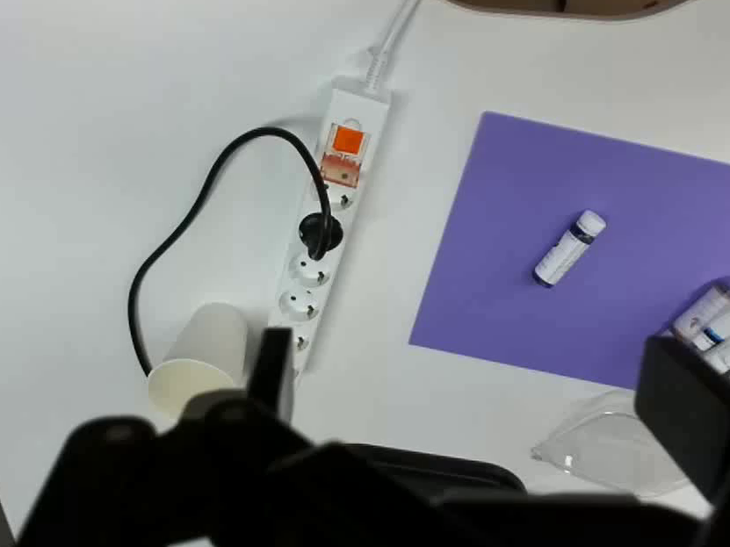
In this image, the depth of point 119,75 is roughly 54.4 cm.
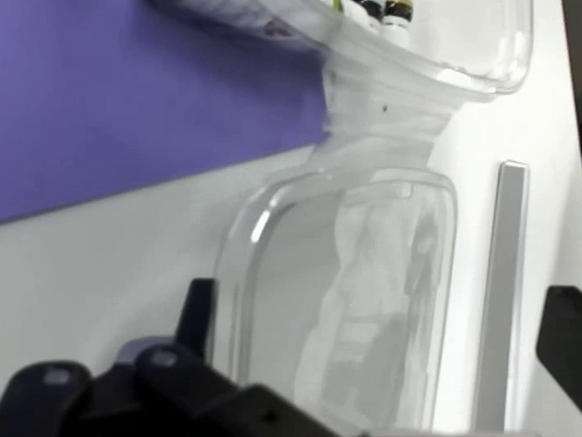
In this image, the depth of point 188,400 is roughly 10.0 cm.
